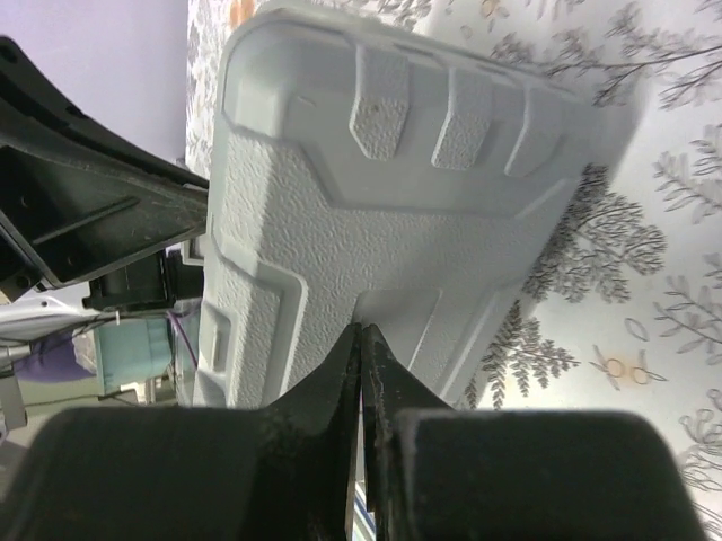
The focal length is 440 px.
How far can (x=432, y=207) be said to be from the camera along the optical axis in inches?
5.20

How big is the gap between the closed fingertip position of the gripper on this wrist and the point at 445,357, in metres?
0.054

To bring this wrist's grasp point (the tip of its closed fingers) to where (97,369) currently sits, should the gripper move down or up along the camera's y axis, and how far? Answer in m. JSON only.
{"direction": "down", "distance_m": 0.175}

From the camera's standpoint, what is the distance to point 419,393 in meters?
0.085

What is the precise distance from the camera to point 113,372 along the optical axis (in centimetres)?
92.2

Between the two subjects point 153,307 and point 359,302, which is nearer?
point 359,302

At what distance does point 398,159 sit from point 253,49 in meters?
0.044

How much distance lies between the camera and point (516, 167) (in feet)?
0.445

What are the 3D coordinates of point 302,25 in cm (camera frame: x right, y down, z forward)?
(-1.5, -5.9, 10.2)

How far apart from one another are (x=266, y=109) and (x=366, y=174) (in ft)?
0.098

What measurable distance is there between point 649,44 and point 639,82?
12mm

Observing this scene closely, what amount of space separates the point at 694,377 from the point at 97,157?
0.235 meters

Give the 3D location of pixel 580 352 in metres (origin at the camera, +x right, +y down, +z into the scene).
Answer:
(0.085, 0.030, 0.174)

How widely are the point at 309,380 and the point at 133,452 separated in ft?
0.202

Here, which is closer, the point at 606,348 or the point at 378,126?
the point at 378,126

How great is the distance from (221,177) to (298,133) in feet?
0.091

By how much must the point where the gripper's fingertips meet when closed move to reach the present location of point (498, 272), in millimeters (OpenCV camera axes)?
(51, -20, 19)

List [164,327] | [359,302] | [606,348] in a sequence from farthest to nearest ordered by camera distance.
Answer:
[164,327]
[606,348]
[359,302]

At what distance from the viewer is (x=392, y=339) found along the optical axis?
0.163m

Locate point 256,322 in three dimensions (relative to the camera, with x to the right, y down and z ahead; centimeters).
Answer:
(-3.2, 1.4, 13.0)

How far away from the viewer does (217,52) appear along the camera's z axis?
0.518 meters

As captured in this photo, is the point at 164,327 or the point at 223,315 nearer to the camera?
the point at 223,315

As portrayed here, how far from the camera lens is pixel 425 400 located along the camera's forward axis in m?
0.082

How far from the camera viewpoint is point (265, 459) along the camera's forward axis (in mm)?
31

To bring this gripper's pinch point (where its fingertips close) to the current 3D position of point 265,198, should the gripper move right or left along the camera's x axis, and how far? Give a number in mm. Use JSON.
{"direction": "left", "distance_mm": 24}

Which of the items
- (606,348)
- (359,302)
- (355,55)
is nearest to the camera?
(355,55)

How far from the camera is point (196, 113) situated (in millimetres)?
623
